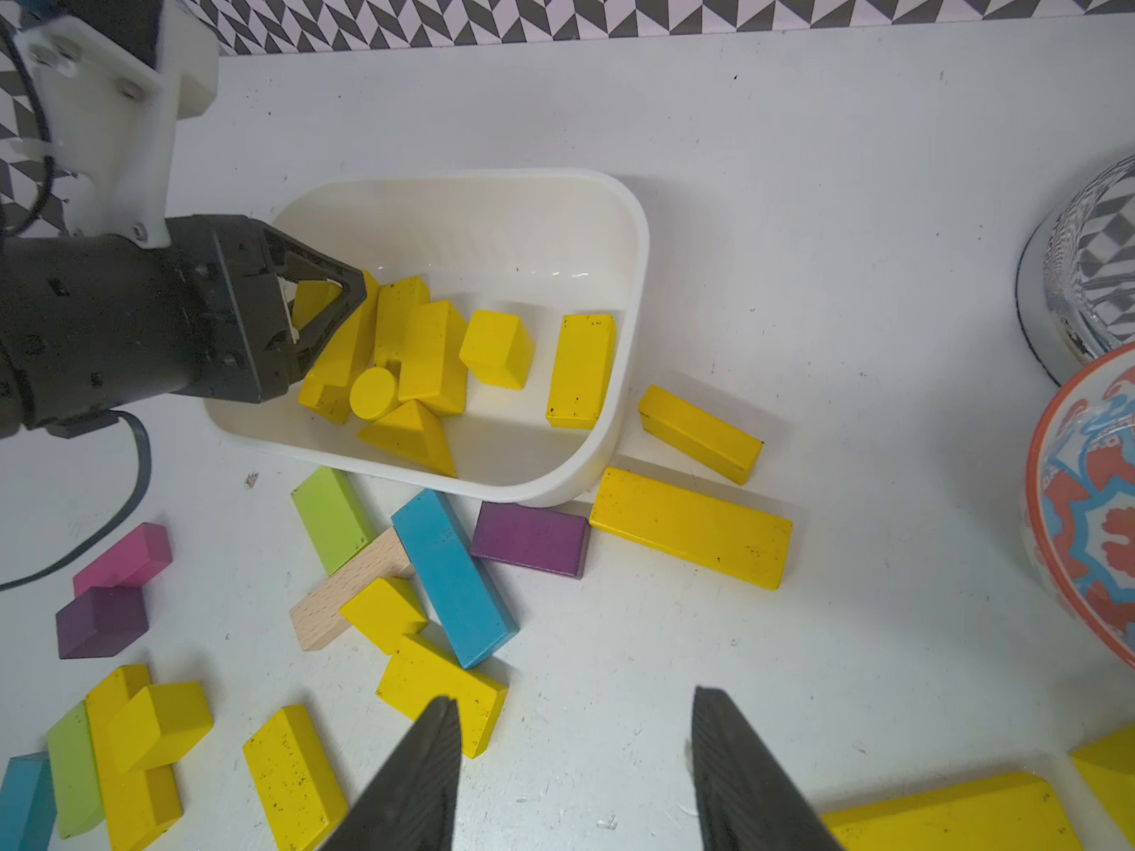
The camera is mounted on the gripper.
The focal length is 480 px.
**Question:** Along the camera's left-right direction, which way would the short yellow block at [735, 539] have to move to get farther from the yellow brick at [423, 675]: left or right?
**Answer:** right

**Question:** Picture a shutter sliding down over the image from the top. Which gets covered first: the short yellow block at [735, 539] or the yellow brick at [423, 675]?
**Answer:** the short yellow block

